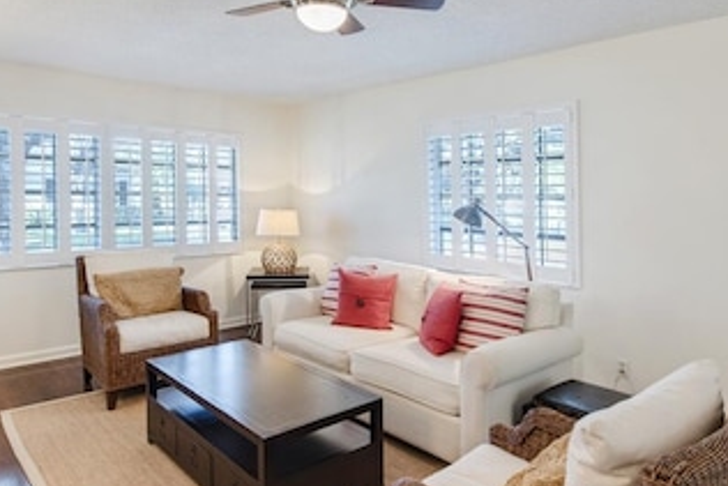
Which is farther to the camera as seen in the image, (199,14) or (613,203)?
(613,203)

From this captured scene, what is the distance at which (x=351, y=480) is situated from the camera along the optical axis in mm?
2463

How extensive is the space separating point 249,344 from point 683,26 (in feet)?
10.6

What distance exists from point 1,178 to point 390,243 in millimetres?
3188

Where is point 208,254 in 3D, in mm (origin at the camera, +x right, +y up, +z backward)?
(-1534, -89, -5492)

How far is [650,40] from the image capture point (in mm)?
3346

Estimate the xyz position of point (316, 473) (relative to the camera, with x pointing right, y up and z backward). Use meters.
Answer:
(-0.19, -0.92, -2.34)

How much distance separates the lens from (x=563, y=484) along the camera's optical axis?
134 cm

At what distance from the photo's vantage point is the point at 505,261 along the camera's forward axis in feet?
13.7

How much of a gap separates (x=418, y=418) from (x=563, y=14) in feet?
7.71

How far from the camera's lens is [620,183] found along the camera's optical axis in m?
3.57

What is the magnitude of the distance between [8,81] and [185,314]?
228cm

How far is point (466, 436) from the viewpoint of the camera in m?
2.75

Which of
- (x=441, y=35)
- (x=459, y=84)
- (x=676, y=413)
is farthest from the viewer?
(x=459, y=84)

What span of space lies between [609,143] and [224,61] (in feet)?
9.06

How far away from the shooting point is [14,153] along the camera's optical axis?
4293 mm

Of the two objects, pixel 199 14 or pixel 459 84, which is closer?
pixel 199 14

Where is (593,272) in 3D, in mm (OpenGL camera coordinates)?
(1530, -182, -3754)

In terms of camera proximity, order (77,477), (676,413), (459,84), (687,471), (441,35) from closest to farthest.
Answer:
(687,471) < (676,413) < (77,477) < (441,35) < (459,84)

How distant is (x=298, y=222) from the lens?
586 cm

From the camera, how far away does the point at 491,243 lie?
14.0 ft

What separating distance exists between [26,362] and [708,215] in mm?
4928

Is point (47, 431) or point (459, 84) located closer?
point (47, 431)
